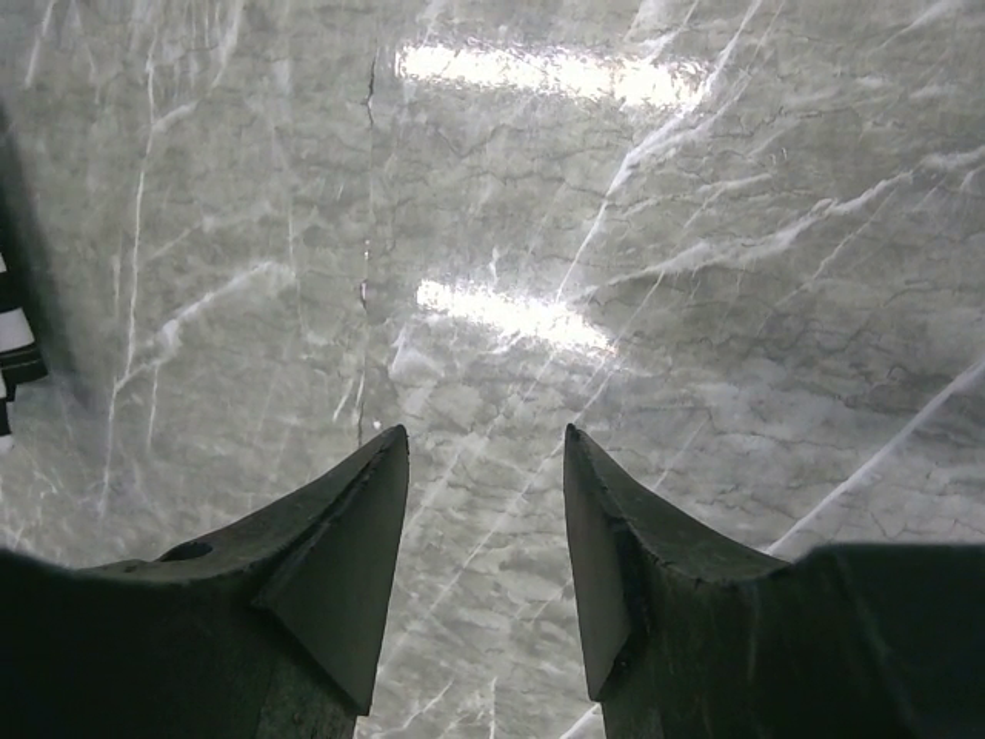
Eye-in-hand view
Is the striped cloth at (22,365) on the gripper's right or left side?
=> Left.
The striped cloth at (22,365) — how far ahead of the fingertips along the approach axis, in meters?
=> 0.131 meters.
